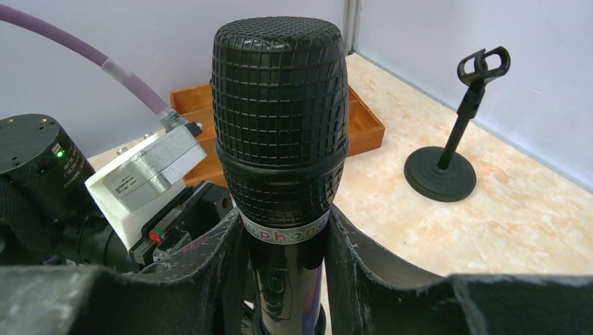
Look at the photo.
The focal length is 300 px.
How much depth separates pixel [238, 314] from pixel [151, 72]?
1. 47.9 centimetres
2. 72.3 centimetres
1
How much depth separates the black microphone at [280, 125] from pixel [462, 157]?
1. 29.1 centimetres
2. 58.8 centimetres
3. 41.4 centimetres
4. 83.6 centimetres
3
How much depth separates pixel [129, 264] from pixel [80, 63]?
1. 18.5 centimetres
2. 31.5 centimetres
2
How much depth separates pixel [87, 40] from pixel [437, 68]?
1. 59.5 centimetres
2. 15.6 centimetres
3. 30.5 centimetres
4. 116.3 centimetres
2
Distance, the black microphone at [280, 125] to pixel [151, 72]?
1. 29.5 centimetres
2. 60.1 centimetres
2
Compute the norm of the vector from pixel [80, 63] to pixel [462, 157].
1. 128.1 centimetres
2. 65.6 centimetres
2
